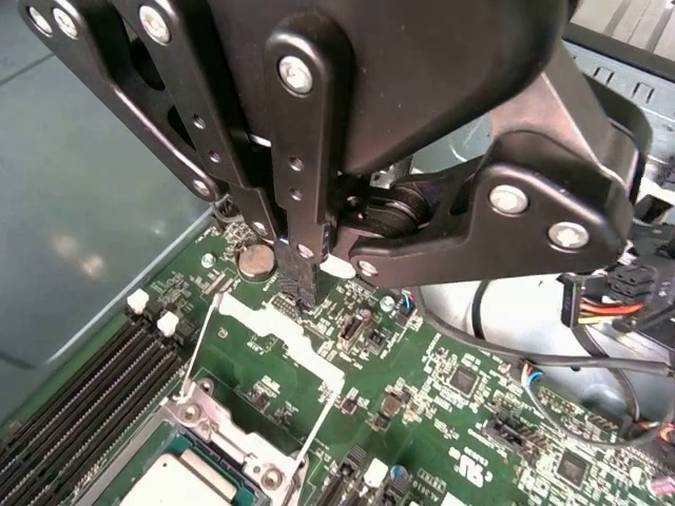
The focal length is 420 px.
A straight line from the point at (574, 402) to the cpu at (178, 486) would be 7 inches long.
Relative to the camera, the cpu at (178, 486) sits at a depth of 7 inches.
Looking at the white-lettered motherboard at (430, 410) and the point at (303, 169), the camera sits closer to the point at (303, 169).
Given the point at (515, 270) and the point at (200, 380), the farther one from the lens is the point at (200, 380).
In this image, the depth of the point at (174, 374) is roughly 8 inches.
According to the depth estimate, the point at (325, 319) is 9 inches from the camera.
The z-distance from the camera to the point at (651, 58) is 8 inches.
